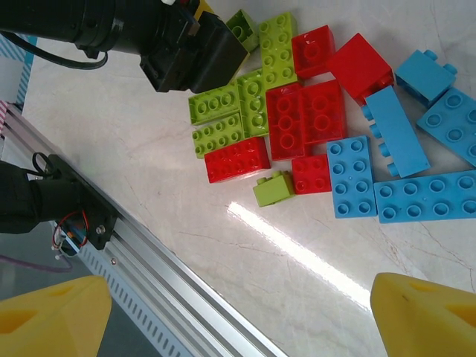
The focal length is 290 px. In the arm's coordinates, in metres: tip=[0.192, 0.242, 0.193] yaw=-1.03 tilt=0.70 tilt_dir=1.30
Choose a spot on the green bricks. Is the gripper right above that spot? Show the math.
Green bricks: at (277, 41)
Where the gripper would land: (346, 223)
Gap right in the image ≈ -0.049 m
Gap up in the image ≈ 0.163 m
Image right, in the arm's axes = (cos(yaw), sin(yaw)) = (cos(-1.03), sin(-1.03)) = (0.515, -0.857)
Image up, in the arm's axes = (-sin(yaw), cos(yaw)) = (0.857, 0.515)
Move = gap right * image right + gap up * image up = -0.049 * (0.515, -0.857) + 0.163 * (0.857, 0.515) = (0.114, 0.126) m
Target = tip + move = (0.192, 0.242) + (0.114, 0.126) = (0.306, 0.368) m
Distance to move = sqrt(0.114^2 + 0.126^2) = 0.170 m
Lined up (within 0.02 m)? 0.170 >= 0.02, so no
